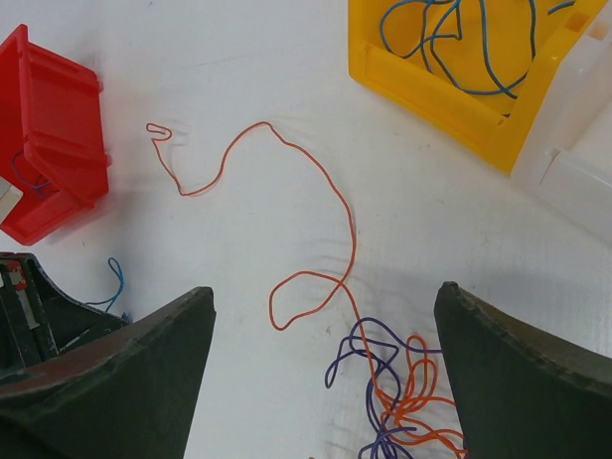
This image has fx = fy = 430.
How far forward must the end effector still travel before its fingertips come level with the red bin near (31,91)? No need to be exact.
11 in ahead.
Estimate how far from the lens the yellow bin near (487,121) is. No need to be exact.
Its depth is about 8 in.
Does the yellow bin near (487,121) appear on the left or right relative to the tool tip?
Right!
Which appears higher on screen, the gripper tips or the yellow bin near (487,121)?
In the 2D image, the yellow bin near (487,121) appears higher than the gripper tips.
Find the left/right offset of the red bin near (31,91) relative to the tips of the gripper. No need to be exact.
About 11 in to the left.
